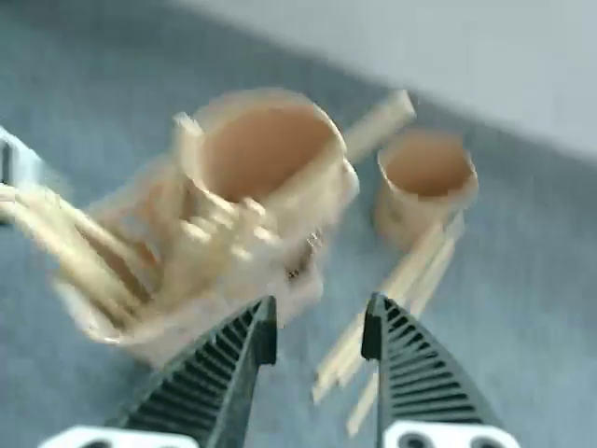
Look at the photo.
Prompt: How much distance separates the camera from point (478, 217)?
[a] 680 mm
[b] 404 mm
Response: b

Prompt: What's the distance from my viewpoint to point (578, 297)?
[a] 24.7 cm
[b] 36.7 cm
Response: b

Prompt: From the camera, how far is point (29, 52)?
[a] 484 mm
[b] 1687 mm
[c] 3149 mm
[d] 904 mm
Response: a

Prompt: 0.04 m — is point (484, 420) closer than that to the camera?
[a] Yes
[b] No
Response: b

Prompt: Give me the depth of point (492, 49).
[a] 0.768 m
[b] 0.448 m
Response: b

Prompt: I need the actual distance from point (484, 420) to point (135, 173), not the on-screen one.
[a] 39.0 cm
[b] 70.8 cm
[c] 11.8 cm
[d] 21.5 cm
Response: a

